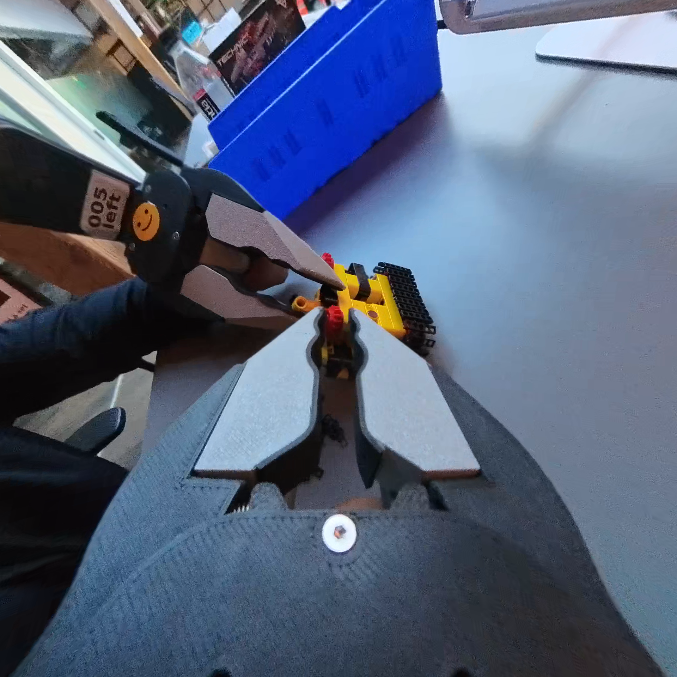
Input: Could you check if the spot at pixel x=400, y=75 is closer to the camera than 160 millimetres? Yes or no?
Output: No
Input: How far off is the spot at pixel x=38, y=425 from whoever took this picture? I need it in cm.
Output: The spot at pixel x=38, y=425 sits about 247.9 centimetres away.
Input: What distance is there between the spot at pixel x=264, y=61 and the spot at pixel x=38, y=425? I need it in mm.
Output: It comes to 3344 millimetres.
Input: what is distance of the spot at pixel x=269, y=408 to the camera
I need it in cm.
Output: Its depth is about 7.9 centimetres.
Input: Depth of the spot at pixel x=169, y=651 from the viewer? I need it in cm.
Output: About 3.8 centimetres.
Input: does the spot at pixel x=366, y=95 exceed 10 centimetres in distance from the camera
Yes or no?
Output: Yes
